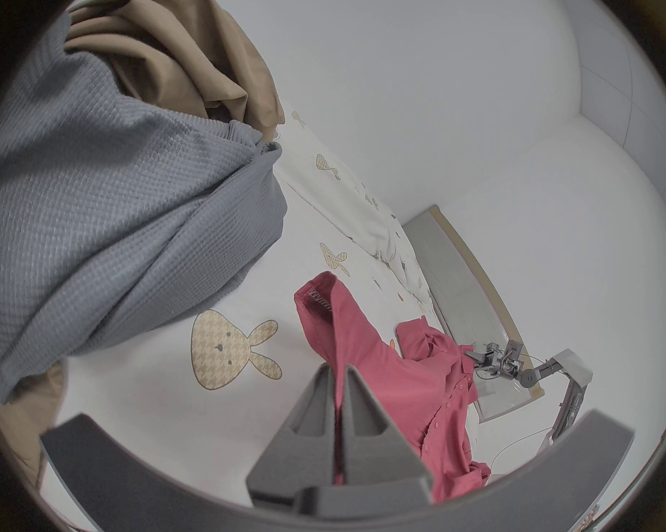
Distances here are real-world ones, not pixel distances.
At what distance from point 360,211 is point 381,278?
0.201 metres

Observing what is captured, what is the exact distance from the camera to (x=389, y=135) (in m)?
0.778

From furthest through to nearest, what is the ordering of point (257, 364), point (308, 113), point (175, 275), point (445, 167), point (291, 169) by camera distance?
point (445, 167)
point (308, 113)
point (291, 169)
point (257, 364)
point (175, 275)

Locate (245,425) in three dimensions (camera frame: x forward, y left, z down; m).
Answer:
(0.099, 0.063, 0.114)

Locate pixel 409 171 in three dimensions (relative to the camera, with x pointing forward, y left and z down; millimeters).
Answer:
(994, -459, -570)

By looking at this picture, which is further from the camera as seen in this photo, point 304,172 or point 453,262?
point 453,262

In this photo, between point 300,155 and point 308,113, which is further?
point 308,113

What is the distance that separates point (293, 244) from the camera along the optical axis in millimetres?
277

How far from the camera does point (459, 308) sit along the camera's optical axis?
3.326 feet

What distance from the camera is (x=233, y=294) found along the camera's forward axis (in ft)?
0.513

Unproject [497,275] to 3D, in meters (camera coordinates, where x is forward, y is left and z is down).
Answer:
(0.982, -1.096, 0.062)

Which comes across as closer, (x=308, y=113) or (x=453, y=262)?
(x=308, y=113)

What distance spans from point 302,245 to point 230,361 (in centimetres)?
20.7

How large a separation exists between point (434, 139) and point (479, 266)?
32.92 inches

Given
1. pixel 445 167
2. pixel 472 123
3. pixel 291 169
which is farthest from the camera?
pixel 445 167

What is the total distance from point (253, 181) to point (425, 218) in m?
1.526

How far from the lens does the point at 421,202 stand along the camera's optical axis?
4.173 feet

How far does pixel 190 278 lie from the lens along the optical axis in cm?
8.2

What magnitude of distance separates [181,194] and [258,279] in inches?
5.23

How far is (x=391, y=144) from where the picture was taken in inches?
32.41

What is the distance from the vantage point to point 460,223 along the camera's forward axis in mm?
1262

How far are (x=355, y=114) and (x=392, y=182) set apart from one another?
481mm

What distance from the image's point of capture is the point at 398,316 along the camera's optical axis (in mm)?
471
